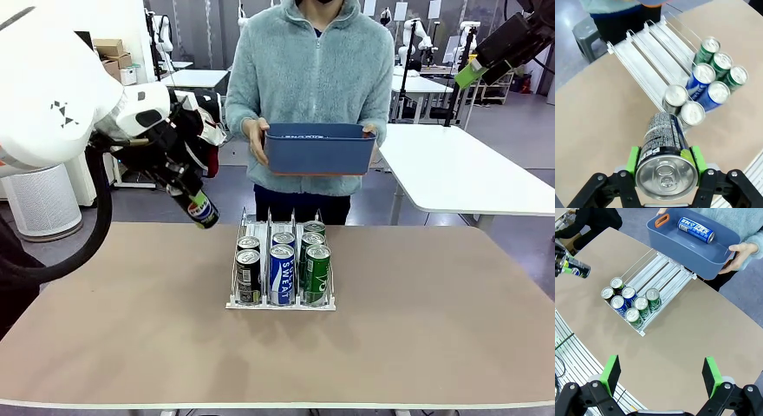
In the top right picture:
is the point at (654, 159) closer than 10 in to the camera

yes

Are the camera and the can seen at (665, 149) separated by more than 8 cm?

yes

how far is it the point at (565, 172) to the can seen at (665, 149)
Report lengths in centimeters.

44.9 cm

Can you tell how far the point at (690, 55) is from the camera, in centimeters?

50.6 cm

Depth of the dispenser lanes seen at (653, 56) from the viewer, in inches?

19.7 in

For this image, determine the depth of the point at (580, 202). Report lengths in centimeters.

7.3 cm

